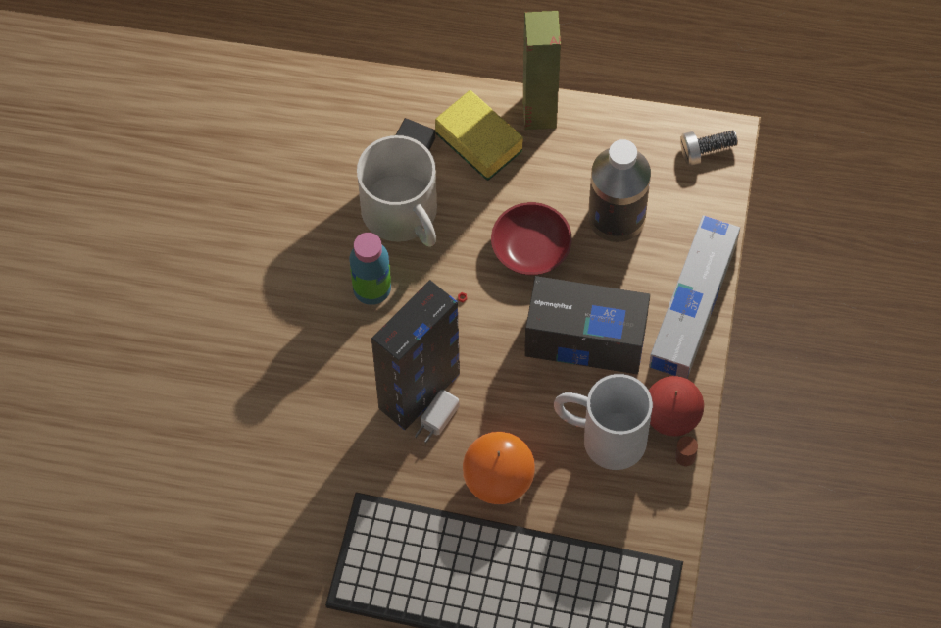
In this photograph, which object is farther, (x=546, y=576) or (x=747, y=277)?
(x=747, y=277)

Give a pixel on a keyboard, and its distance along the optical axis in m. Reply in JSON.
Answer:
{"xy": [491, 574], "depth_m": 2.616}

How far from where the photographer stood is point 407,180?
2832mm

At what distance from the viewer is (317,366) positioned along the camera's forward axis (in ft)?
8.98

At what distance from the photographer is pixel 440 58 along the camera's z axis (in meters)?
3.95

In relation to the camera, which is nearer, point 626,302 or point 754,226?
point 626,302

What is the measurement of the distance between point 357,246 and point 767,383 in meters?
1.19

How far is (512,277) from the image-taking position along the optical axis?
2.78 m

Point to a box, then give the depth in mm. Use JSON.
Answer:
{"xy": [417, 354], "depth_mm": 2571}

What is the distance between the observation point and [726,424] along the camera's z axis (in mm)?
3681

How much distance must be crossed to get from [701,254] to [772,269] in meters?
1.06

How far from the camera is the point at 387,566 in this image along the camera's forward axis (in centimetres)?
262.1

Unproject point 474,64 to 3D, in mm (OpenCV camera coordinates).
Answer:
(7, -397, 3948)

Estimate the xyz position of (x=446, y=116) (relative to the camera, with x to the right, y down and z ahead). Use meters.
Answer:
(-0.027, -0.226, 2.834)

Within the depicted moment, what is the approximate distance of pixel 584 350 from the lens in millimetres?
2699

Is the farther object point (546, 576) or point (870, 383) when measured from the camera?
point (870, 383)

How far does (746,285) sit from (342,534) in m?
1.28

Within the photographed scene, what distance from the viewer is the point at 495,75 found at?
393.9cm

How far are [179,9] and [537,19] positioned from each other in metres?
1.41
